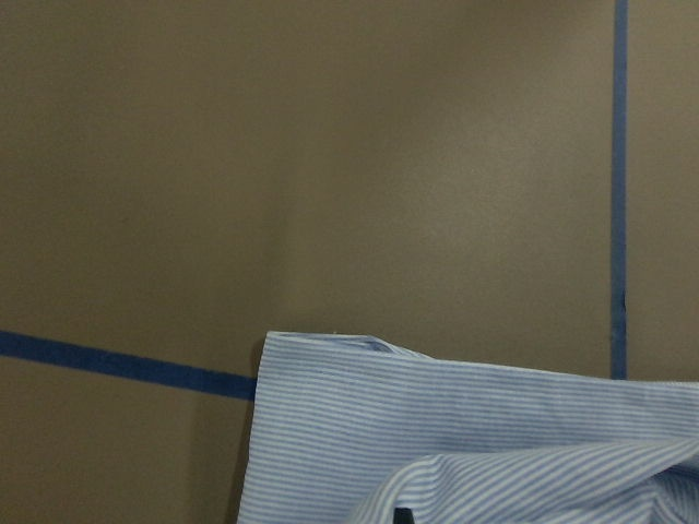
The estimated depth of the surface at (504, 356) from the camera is 26 cm.
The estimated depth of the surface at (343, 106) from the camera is 28 cm.
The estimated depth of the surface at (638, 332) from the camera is 28 cm.
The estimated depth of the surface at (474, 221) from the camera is 28 cm.
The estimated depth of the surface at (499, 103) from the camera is 30 cm.
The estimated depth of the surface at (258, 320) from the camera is 24 cm.
